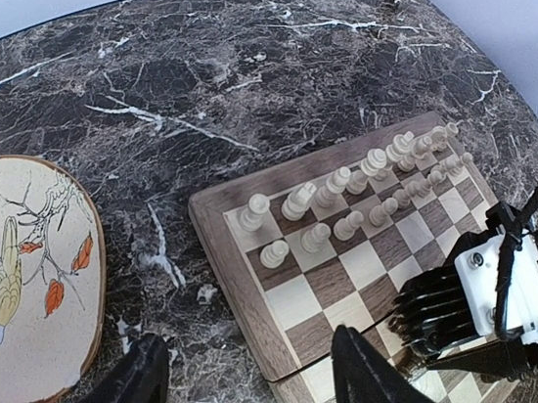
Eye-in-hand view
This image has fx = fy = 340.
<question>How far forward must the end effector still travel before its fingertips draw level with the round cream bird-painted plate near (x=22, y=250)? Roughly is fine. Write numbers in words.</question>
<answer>eleven centimetres</answer>
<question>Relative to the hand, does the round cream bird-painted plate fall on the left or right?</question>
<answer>left</answer>
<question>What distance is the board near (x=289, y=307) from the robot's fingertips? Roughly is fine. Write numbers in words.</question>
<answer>thirteen centimetres</answer>
